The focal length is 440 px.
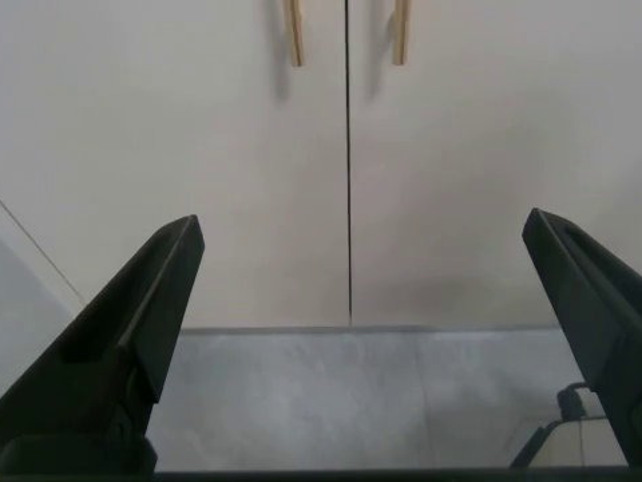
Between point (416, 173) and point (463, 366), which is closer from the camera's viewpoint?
point (416, 173)

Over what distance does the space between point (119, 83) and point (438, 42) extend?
280 millimetres

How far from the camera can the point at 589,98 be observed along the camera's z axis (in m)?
0.391

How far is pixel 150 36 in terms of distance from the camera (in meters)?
0.355

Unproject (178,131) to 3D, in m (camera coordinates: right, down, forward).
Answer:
(-0.139, -0.107, 0.427)

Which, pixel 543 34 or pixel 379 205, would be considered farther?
pixel 379 205

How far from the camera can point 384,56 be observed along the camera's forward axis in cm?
36.7

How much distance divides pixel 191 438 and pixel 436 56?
692 mm

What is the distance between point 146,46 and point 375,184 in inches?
10.07

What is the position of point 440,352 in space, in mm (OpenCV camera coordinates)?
(229, 213, 809)

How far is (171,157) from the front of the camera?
17.74 inches

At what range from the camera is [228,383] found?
0.797m

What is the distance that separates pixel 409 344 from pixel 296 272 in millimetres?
344

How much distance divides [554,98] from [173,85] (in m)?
0.350

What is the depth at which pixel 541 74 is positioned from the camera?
0.374 meters

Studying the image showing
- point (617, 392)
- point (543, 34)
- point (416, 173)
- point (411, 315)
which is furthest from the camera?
point (411, 315)

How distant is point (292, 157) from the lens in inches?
17.68

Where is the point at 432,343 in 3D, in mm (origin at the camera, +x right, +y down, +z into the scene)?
(217, 198, 825)

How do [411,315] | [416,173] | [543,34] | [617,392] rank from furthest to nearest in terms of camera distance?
1. [411,315]
2. [416,173]
3. [543,34]
4. [617,392]

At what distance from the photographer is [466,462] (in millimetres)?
682

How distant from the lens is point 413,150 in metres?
0.441

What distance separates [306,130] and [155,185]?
0.183 m

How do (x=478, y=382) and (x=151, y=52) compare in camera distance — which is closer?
(x=151, y=52)
